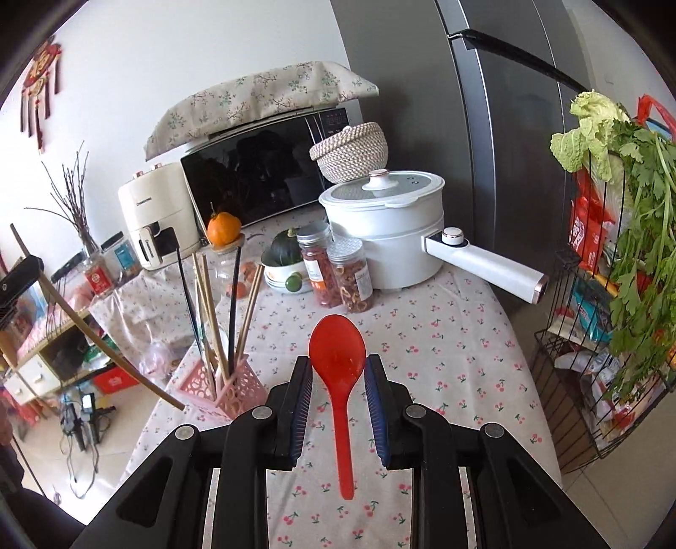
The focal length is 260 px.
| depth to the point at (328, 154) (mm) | 468 |
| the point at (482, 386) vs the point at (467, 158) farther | point at (467, 158) |
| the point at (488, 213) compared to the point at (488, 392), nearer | point at (488, 392) |
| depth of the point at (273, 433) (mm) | 75 |
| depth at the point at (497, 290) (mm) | 661 |
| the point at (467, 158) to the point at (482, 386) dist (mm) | 492 |
